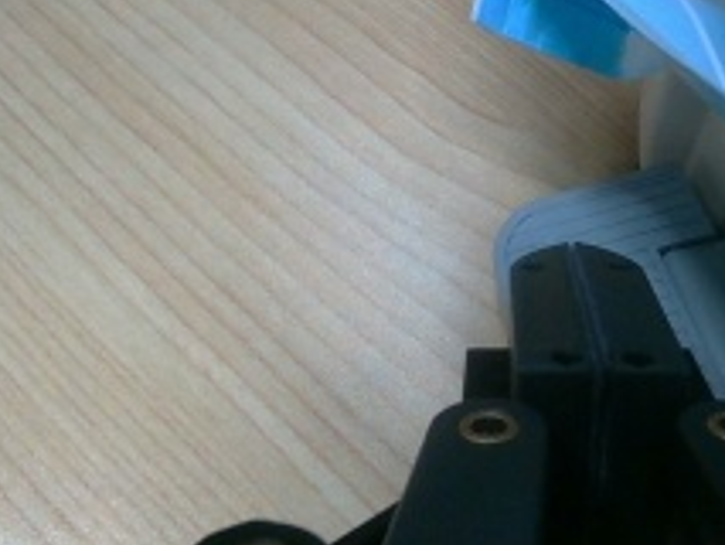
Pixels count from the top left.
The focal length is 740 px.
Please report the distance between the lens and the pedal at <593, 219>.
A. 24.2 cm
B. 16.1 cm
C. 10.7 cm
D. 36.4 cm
C.
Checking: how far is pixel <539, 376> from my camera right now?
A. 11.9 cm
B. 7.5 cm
B.
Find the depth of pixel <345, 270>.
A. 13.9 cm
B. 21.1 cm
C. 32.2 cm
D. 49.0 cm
A.
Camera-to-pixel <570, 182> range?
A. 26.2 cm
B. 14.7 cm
B.
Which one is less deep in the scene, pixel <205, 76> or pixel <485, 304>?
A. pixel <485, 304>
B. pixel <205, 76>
A.
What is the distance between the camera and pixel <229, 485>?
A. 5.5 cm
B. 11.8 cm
B.
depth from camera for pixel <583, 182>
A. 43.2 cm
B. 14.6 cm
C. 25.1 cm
B.
